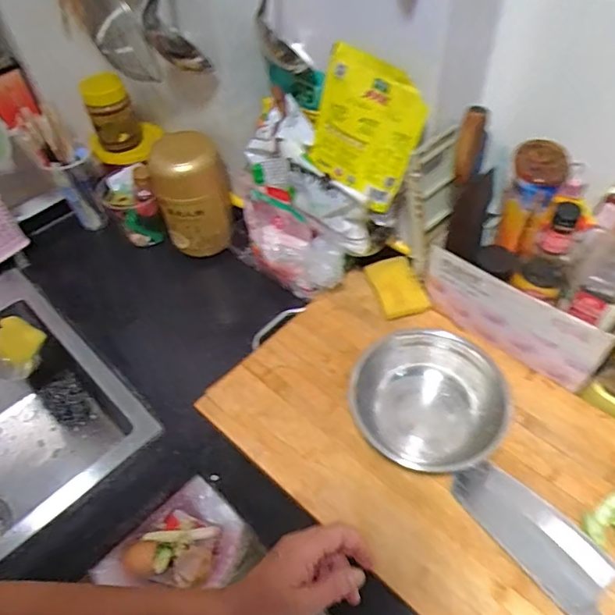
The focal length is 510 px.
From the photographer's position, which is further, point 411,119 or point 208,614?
point 411,119

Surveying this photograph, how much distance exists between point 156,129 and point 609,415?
776 millimetres

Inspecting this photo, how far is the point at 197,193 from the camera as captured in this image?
776mm

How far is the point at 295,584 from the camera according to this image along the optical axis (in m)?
0.412

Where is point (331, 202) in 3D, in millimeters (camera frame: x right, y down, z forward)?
(31, -137, 672)

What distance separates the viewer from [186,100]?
0.760 m

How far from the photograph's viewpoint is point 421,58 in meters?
0.607

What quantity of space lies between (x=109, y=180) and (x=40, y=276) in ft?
0.877

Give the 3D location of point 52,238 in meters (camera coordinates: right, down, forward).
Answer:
(-0.461, -0.125, 0.928)

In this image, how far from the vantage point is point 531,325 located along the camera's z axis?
0.633 m

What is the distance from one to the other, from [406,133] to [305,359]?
1.046 feet

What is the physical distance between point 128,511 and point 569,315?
1.897 feet

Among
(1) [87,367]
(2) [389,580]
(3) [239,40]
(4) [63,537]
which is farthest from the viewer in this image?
(1) [87,367]

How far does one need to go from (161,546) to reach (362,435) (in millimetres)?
291

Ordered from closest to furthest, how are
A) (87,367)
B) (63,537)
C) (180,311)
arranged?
(63,537), (87,367), (180,311)

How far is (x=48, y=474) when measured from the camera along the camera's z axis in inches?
34.23

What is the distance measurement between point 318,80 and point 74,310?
63.1cm

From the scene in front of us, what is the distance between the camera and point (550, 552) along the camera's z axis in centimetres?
54.6

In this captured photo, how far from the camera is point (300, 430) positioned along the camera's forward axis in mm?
643

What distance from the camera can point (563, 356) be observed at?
0.630m

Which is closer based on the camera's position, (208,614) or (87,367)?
(208,614)

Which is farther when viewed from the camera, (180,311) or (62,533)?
(180,311)

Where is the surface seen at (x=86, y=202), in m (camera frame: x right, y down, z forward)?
(-0.369, -0.175, 0.854)
